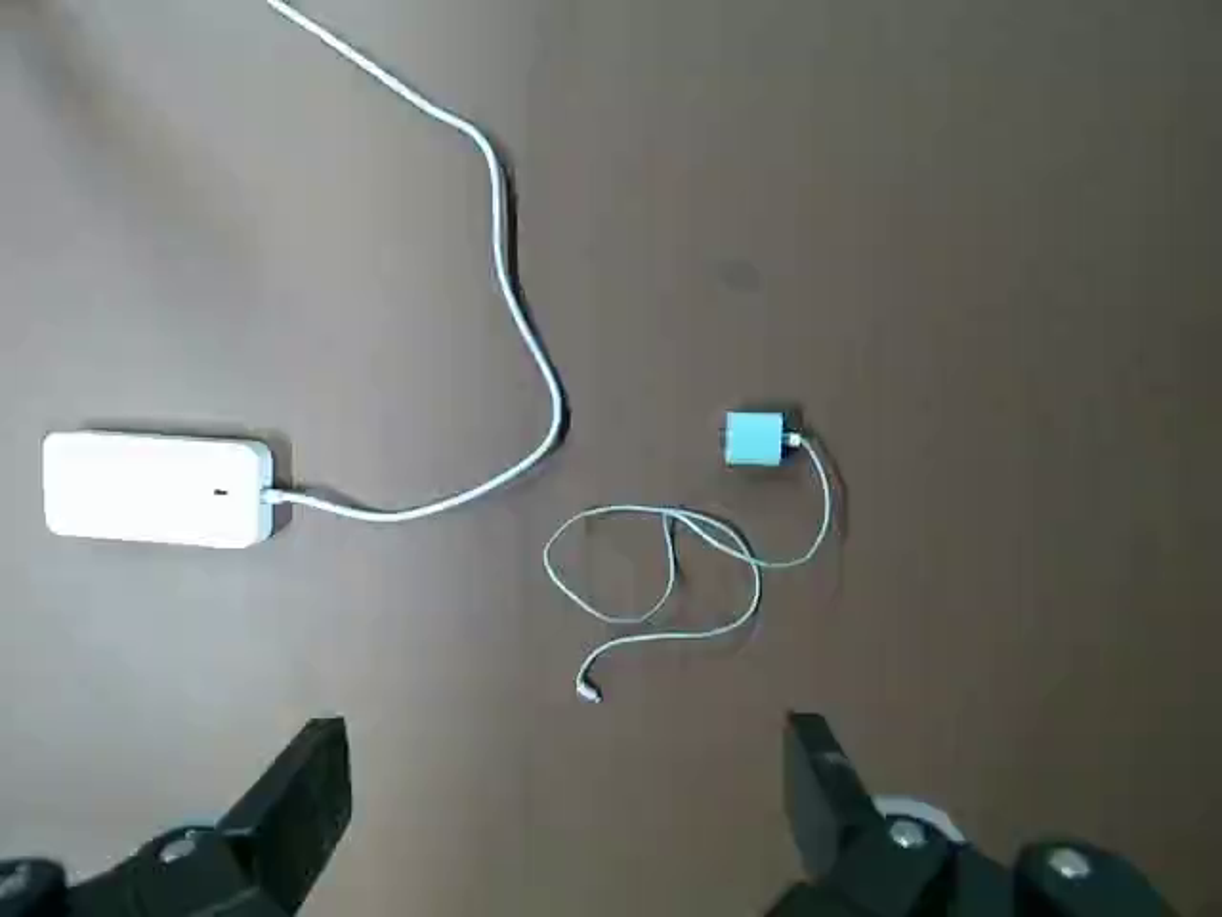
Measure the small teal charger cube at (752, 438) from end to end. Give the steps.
Real size ≈ 4.7 cm
Endpoints: (724, 438), (783, 438)
Size in the image = 783 − 724 = 59 px
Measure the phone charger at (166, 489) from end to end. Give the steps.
Real size ≈ 18.5 cm
Endpoints: (44, 482), (261, 495)
Size in the image = √((261 − 44)² + (495 − 482)²) = 217 px
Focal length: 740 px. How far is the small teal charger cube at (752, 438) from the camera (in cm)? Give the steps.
Distance = focal length × real size / size in the image = 740 × 4.7 / 59 = 58.9 cm
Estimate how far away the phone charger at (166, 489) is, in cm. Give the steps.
Distance = focal length × real size / size in the image = 740 × 18.5 / 217 = 63.1 cm
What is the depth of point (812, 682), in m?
0.638
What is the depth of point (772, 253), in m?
0.598
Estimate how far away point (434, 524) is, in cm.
63.3
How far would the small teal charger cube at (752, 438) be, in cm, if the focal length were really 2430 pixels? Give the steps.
Distance = focal length × real size / size in the image = 2430 × 4.7 / 59 = 193.6 cm
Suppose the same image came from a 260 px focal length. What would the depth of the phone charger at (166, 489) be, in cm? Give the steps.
Distance = focal length × real size / size in the image = 260 × 18.5 / 217 = 22.2 cm
